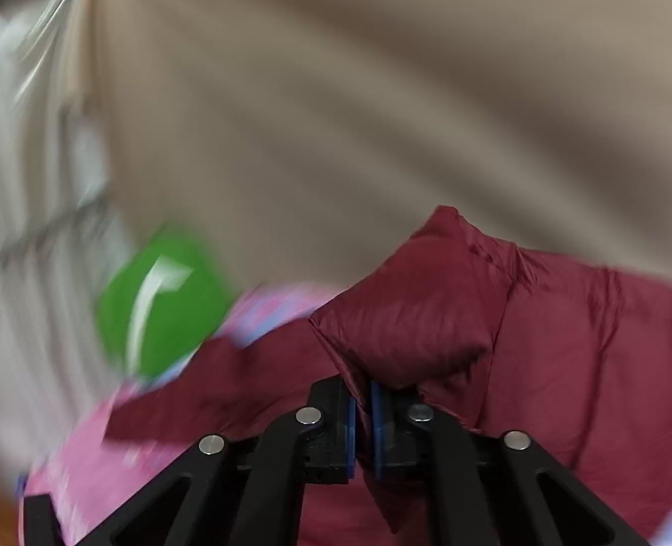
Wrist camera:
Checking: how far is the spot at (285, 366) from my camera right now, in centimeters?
42.9 centimeters
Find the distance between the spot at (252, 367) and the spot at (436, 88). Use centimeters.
41.5 centimeters
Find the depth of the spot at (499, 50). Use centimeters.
17.2 centimeters
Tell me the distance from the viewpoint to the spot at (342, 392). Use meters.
0.088 meters
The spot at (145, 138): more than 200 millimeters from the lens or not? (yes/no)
yes
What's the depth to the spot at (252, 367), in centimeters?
42.9 centimeters
